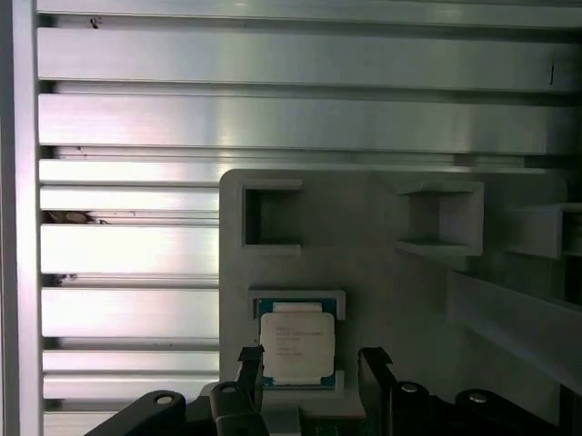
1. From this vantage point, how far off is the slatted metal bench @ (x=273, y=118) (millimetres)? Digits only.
221
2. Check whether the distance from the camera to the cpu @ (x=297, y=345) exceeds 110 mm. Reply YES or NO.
YES
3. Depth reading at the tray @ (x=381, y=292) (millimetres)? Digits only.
221
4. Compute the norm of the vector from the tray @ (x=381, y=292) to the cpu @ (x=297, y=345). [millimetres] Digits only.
61
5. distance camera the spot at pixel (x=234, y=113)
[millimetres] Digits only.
220
